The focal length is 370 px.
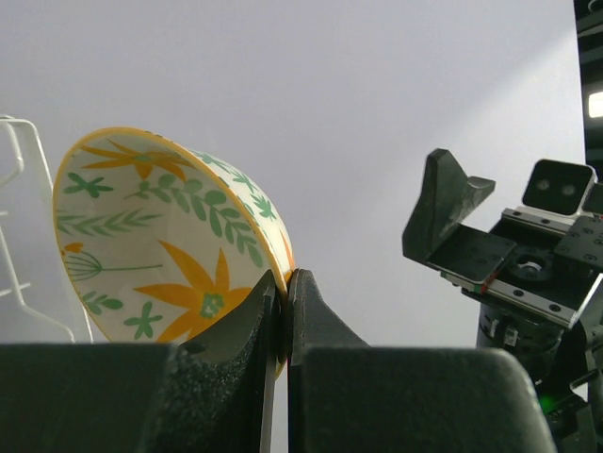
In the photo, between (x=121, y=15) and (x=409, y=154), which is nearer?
(x=121, y=15)

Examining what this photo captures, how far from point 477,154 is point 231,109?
0.39m

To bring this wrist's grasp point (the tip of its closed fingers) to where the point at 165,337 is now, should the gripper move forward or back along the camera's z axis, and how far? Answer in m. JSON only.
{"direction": "forward", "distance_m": 0.037}

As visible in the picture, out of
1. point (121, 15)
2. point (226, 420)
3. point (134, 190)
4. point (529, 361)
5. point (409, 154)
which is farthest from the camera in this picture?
point (409, 154)

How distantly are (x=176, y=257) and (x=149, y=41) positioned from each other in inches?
16.52

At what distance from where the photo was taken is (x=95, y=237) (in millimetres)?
175

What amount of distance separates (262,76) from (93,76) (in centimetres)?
22.1

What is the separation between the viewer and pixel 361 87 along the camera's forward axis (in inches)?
21.46

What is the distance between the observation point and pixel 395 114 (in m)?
0.56

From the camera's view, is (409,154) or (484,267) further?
(409,154)

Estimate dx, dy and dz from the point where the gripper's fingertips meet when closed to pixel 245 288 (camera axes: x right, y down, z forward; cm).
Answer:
(-2.3, 1.0, 3.6)

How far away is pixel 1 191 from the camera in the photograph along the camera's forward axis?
1.532 feet

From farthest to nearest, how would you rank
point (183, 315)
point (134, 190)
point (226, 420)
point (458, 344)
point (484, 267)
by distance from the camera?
point (458, 344) > point (484, 267) > point (183, 315) > point (134, 190) > point (226, 420)

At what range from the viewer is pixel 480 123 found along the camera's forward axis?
0.58 meters

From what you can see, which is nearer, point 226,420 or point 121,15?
point 226,420

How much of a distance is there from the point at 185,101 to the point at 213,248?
39.1 centimetres

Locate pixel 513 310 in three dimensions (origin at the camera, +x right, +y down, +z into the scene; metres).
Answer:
(0.136, 0.051, 0.238)

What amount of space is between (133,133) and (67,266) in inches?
3.27

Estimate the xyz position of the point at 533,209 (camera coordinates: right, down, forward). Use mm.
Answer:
(188, -18, 301)

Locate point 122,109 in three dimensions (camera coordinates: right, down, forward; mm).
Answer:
(-245, -165, 493)

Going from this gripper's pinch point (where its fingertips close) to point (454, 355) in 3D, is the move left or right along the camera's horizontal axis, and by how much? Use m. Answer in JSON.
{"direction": "right", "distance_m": 0.021}

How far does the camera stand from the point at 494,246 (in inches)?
10.23

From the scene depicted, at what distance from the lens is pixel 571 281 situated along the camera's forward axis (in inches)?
9.28

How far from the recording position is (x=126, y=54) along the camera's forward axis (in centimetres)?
48.3

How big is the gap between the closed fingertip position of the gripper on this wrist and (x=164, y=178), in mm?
75

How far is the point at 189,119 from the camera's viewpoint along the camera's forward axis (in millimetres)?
512
